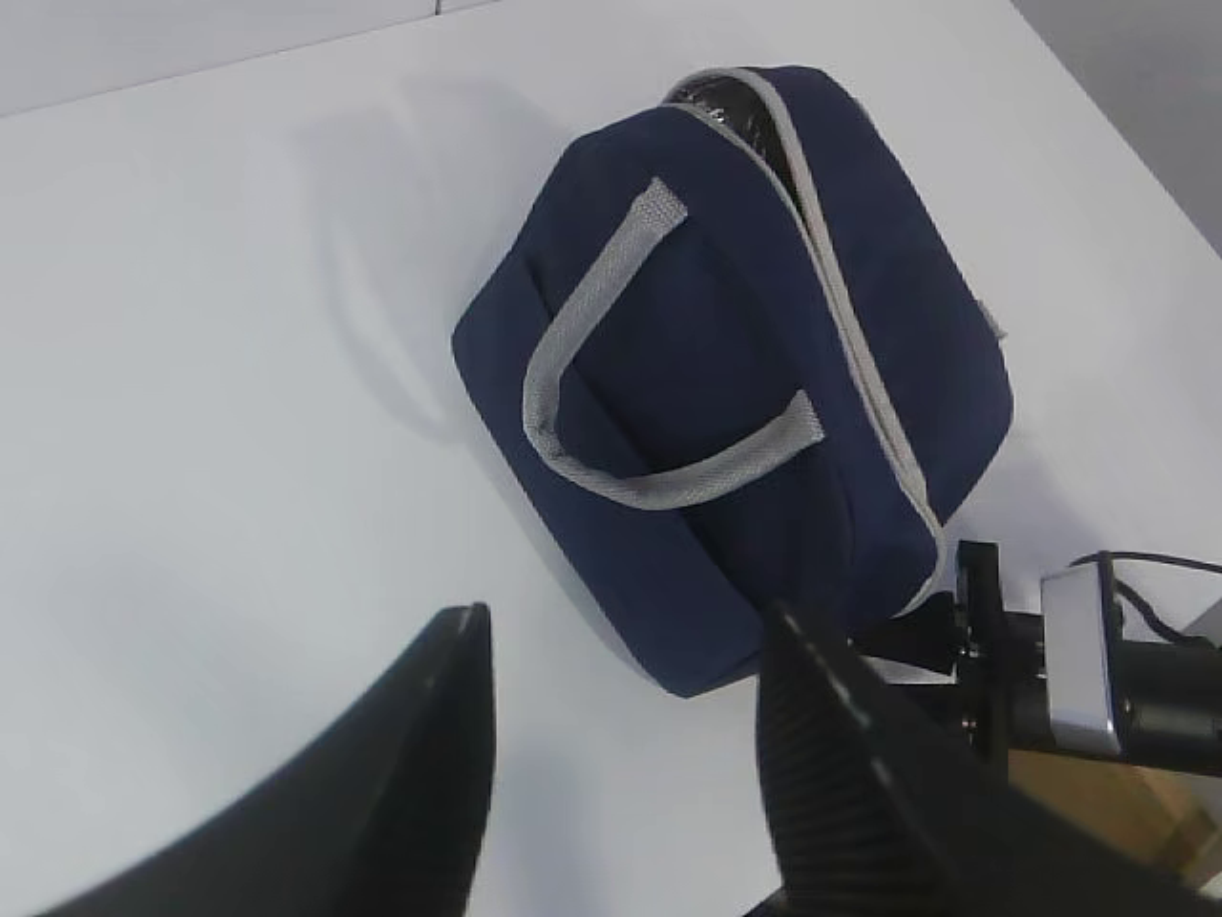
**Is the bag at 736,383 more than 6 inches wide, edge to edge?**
yes

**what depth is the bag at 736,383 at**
approximately 14.4 inches

